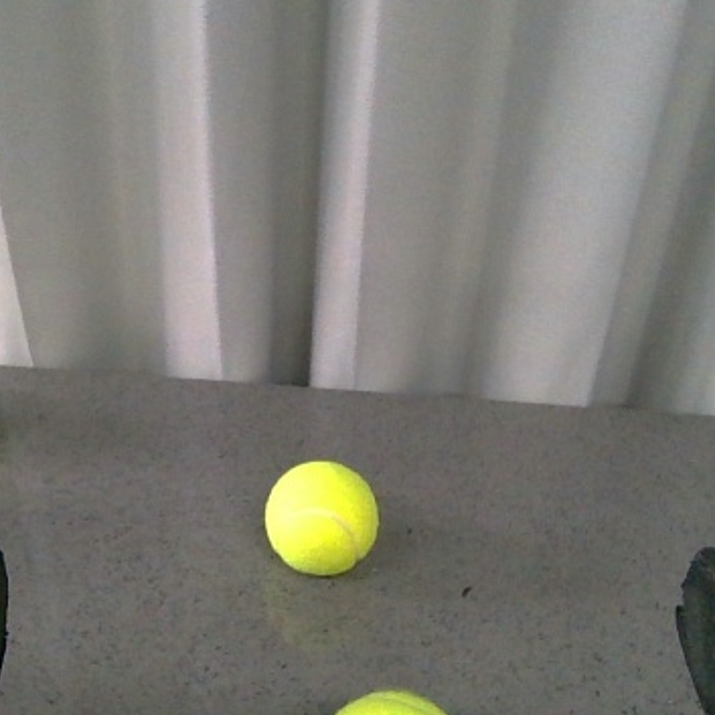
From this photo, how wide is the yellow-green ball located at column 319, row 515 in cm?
roughly 6.5 cm
